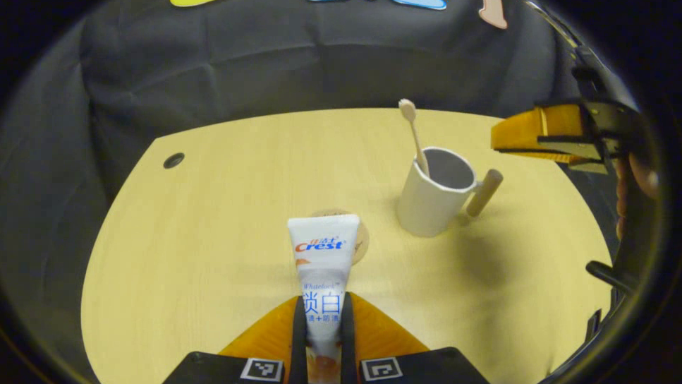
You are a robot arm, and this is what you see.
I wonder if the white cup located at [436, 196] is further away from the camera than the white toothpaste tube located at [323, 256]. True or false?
True.
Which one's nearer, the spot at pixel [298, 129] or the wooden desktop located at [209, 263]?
The wooden desktop located at [209, 263].
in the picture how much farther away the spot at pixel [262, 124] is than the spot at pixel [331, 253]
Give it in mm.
412 mm.
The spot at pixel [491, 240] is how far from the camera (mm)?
310 mm.
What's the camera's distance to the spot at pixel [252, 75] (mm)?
576 mm.
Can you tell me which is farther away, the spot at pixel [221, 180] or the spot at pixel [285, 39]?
The spot at pixel [285, 39].
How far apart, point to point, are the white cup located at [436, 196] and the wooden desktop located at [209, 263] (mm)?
317 mm.
